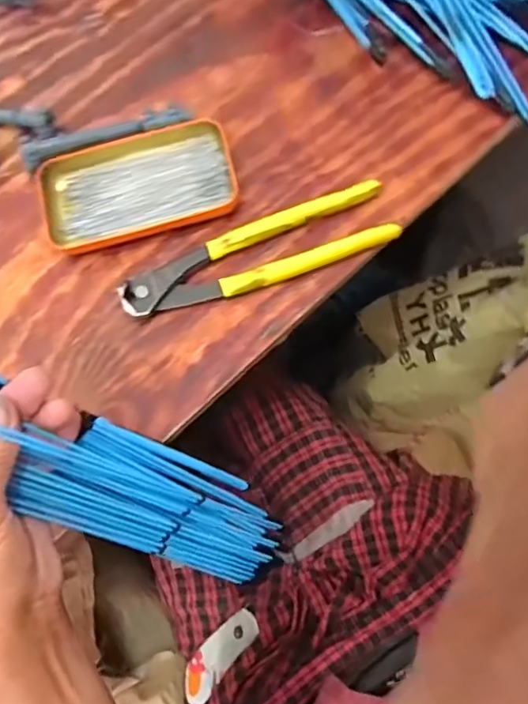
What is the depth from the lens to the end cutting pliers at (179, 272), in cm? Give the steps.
Edges: (118, 291), (381, 191)
Actual size across the view ≈ 20.3 cm
Size in pixels = √((381 - 118)² + (291 - 191)²) = 281 px
Focal length ≈ 560 px
Distance from the camera = focal length · actual size / size in pixels = 560 · 20.3 / 281 = 40.5 cm
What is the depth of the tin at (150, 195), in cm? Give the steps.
Edges: (44, 212), (232, 160)
Actual size across the view ≈ 14.4 cm
Size in pixels = √((232 - 44)² + (212 - 160)²) = 195 px
Distance from the camera = focal length · actual size / size in pixels = 560 · 14.4 / 195 = 41.4 cm
